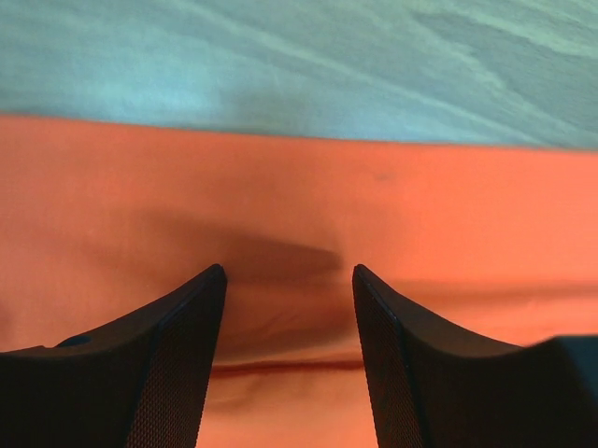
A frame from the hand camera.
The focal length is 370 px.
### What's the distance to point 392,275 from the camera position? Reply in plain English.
Somewhere near 169 mm.

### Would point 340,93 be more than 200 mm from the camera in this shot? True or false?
false

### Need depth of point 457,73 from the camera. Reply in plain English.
Its depth is about 155 mm.

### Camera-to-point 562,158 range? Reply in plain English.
I'd estimate 174 mm.

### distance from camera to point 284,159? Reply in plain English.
The camera is 147 mm from point 284,159.

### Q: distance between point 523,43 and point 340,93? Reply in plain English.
Just about 86 mm.

